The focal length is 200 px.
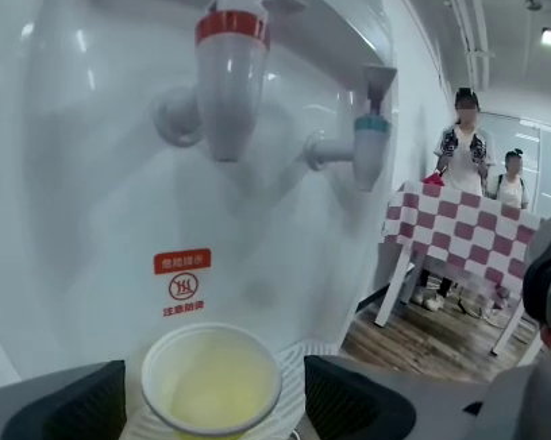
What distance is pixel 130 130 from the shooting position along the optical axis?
0.060 m

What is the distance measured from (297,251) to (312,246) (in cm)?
1.6

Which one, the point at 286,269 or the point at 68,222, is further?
the point at 286,269

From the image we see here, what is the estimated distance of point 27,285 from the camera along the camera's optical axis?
3.6 cm

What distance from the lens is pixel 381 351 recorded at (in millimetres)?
846

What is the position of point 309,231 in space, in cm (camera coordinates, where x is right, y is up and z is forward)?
(2.5, -0.8, 15.1)

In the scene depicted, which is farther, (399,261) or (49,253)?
(399,261)

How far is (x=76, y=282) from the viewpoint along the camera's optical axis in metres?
0.050

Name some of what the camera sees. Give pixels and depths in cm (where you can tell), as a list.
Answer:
- red-capped tap (230, 69)
- pale yellow disposable cup (210, 385)
- blue-capped tap (368, 142): 12.9 cm

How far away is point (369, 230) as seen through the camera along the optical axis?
21.0 centimetres

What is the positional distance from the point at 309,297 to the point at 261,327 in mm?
55

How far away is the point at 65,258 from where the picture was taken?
0.155 ft

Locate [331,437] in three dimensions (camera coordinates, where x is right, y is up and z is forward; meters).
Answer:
(0.033, -0.093, 0.062)

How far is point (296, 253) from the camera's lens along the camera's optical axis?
147 mm

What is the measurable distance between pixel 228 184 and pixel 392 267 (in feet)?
4.804

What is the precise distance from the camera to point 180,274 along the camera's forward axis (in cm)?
8.4

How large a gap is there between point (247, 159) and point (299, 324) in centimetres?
15.1

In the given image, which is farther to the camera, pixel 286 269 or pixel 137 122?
pixel 286 269
